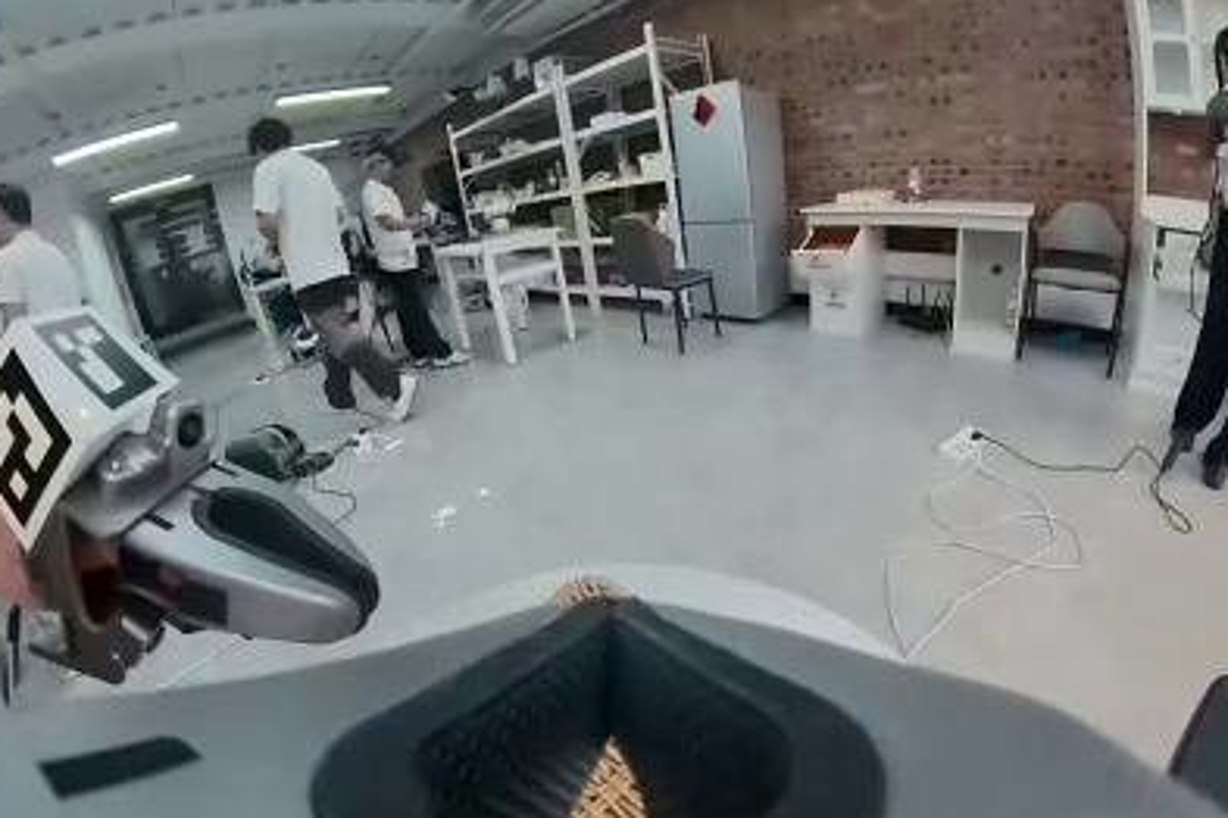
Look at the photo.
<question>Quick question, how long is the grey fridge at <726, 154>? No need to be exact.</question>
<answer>~1.5m</answer>
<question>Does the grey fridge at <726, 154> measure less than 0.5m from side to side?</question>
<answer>no</answer>
